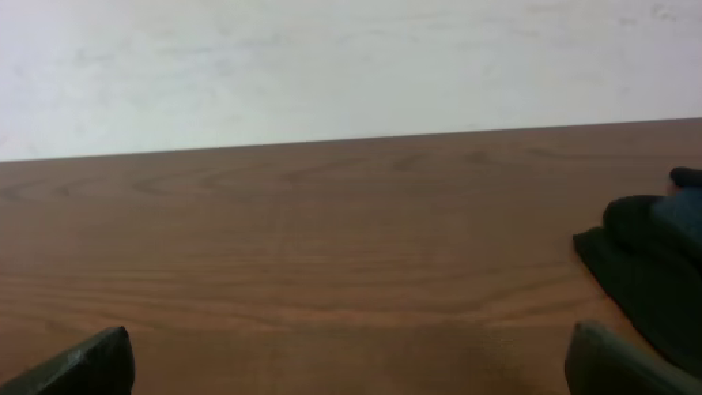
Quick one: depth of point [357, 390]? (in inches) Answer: 10.8 inches
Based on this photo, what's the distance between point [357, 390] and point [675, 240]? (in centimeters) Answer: 26.3 centimeters
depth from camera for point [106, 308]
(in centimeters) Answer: 36.1 centimeters
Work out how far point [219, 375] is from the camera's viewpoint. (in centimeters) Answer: 29.4 centimeters
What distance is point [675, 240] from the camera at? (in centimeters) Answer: 33.3 centimeters
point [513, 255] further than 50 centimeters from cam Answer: no
